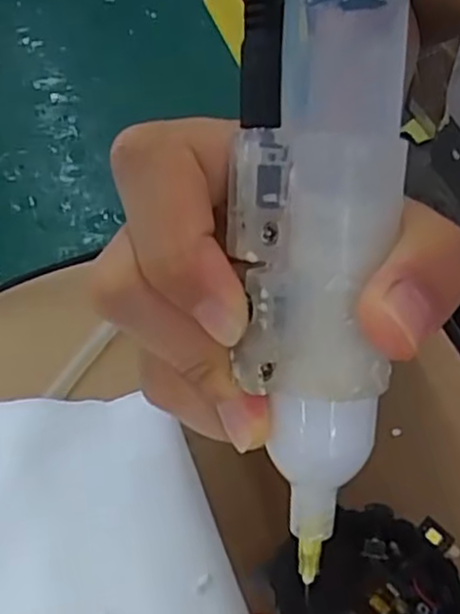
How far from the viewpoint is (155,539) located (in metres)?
0.203

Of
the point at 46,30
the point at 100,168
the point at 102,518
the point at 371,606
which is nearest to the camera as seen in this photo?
the point at 371,606

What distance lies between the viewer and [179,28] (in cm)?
38.2

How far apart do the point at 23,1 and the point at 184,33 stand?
10.0 cm

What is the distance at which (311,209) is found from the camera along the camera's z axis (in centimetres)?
14.1

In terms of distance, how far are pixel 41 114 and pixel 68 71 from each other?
37 millimetres

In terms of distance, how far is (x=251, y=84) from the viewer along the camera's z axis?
0.136 meters

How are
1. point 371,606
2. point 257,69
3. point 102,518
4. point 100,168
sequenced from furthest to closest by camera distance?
point 100,168, point 102,518, point 371,606, point 257,69

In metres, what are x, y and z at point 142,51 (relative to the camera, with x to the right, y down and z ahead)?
(-0.047, -0.136, 0.369)

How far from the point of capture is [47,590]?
19.6 cm

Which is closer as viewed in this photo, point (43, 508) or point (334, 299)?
point (334, 299)

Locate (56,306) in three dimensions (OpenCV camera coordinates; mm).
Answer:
(-62, -1, 254)

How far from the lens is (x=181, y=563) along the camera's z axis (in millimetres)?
199

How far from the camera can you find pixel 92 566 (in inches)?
7.86

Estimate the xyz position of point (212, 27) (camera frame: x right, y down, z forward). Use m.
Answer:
(-0.010, -0.156, 0.383)

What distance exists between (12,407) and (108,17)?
26.3cm

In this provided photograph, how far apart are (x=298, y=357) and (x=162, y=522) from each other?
84 millimetres

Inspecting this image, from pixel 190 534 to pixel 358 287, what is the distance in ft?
0.320

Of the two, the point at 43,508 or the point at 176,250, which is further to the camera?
the point at 43,508

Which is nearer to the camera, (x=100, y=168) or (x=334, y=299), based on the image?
(x=334, y=299)

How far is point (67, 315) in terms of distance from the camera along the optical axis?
252 millimetres

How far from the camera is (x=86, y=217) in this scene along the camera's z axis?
295mm

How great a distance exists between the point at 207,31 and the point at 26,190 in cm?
14.7
